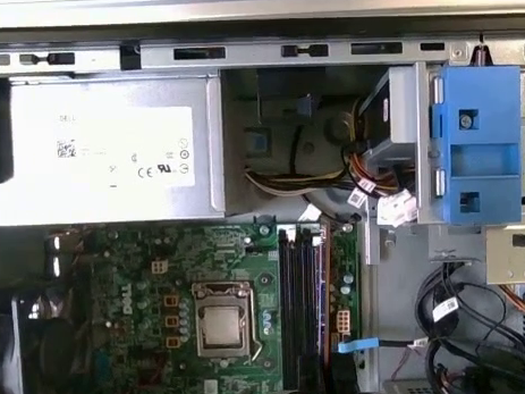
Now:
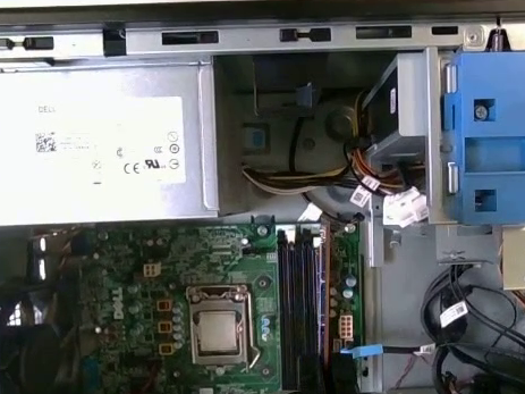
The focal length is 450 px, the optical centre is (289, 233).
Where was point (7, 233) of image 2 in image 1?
[26, 232]
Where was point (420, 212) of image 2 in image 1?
[411, 213]
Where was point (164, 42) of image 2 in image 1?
[176, 57]
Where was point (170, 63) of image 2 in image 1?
[181, 75]
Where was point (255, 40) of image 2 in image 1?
[259, 55]
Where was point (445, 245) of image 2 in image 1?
[436, 244]
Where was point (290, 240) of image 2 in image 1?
[291, 239]
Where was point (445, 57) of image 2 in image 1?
[432, 70]
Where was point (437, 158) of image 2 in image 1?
[425, 163]
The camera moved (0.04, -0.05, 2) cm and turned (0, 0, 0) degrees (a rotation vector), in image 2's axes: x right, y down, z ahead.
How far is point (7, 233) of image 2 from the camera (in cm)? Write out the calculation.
Same point in image 1: (26, 232)
Lens distortion: small
Corrected for the turn = (26, 232) rotated by (0, 0, 0) degrees = (26, 232)
Disparity in x = 26 - 7 = 19 px
Pixels from centre = 26 - 289 = -263 px
Depth = (focal length * move right - pixels from centre * move ahead) / disparity = (450 * 0.04 - (-263) * 2) / 19 = (18 - (-526)) / 19 = 544 / 19 = 28.6 cm
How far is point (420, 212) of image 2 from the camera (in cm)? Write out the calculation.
Same point in image 1: (411, 213)
Lens distortion: small
Corrected for the turn = (411, 213) rotated by (0, 0, 0) degrees = (411, 213)
Disparity in x = 411 - 420 = -9 px, too small to triangulate
Depth by eye: about 24.9 cm
